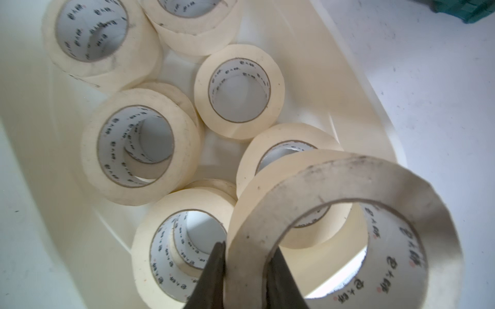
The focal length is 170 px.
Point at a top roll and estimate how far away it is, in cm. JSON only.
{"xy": [196, 26], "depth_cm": 18.6}
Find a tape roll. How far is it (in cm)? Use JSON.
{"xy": [119, 114], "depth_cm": 18.1}
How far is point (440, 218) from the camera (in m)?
0.071
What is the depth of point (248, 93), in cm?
25.2
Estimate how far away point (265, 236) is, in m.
0.070
